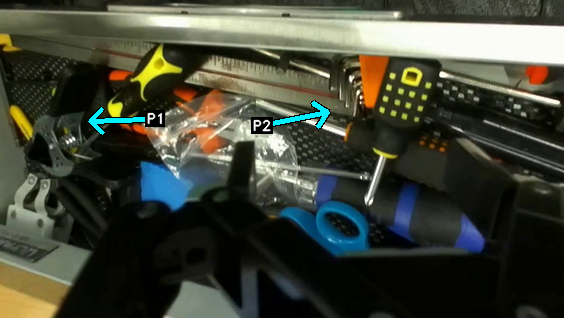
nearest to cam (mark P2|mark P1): mark P2
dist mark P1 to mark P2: 0.24 m
